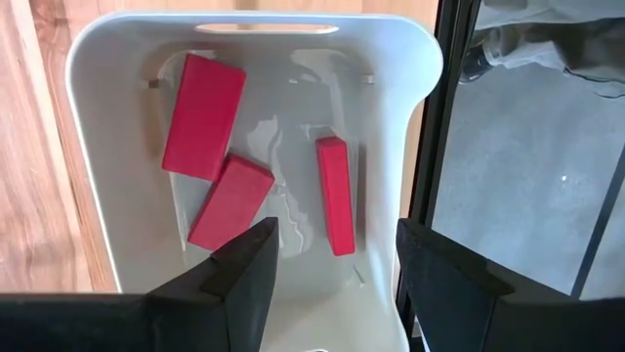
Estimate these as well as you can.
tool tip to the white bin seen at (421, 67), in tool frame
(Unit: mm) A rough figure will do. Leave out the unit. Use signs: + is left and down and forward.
[-36, -54, +48]
